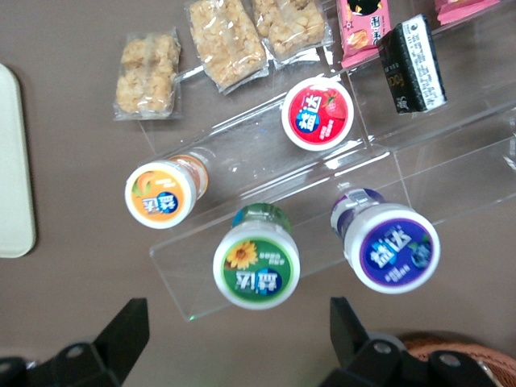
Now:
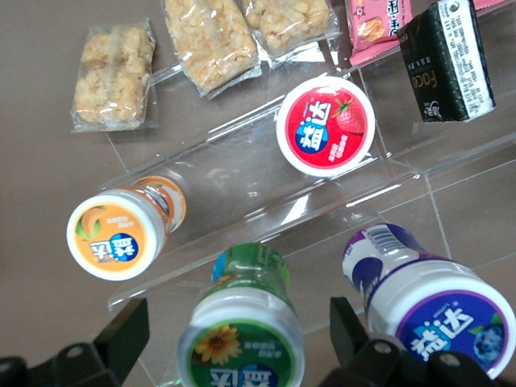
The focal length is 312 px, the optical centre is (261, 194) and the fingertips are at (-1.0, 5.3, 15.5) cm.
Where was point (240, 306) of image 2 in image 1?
[256, 230]
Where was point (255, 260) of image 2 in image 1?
[265, 210]
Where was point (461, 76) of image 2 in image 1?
[420, 77]
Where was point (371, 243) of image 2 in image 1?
[350, 199]
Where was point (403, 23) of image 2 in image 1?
[382, 35]
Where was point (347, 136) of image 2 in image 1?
[333, 121]
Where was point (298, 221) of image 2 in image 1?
[297, 188]
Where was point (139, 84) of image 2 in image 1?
[169, 81]
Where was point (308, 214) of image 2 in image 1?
[304, 182]
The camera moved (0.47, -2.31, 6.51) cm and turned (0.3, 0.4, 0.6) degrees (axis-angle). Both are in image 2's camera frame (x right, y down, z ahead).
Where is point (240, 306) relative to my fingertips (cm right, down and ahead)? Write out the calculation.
In image 1: (256, 230)
Lens distortion: small
Without the rotation = (256, 230) rotated by (-0.3, -0.4, -0.6) degrees = (254, 232)
Parallax in y = 232 - 306 = -74 px
Pixels from centre = 232 - 194 = 38 px
Depth = (focal length · move down - pixels from centre · move ahead) / parallax = (312 · (-2.31) - 38 · 6.51) / (-74) = (-720.72 - 247.38) / (-74) = -968.1 / (-74) = 13.1 cm
Right of the camera = (x - centre x) · depth / focal length = (240 - 261) · 13.1 / 312 = -0.9 cm
Down from the camera = (y - centre y) · depth / focal length = (306 - 194) · 13.1 / 312 = 4.7 cm
Offset = (right, down, depth) - fingertips = (-0.9, 4.7, 13.1) - (-1.0, 5.3, 15.5) = (0.1, -0.6, -2.4) cm
If I closed now, would that point be between the fingertips? yes
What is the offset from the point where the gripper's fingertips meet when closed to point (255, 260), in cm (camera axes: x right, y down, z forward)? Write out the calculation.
In image 1: (265, 210)
Lens distortion: small
Without the rotation = (265, 210) rotated by (-0.3, -0.4, -0.6) degrees = (263, 212)
Parallax in y = 212 - 260 = -48 px
Pixels from centre = 212 - 194 = 18 px
Depth = (focal length · move down - pixels from centre · move ahead) / parallax = (312 · (-2.31) - 18 · 6.51) / (-48) = (-720.72 - 117.18) / (-48) = -837.9 / (-48) = 17.5 cm
Right of the camera = (x - centre x) · depth / focal length = (255 - 261) · 17.5 / 312 = -0.3 cm
Down from the camera = (y - centre y) · depth / focal length = (260 - 194) · 17.5 / 312 = 3.7 cm
Offset = (right, down, depth) - fingertips = (-0.3, 3.7, 17.5) - (-1.0, 5.3, 15.5) = (0.7, -1.6, 2.0) cm
If I closed now, would that point be between the fingertips? no
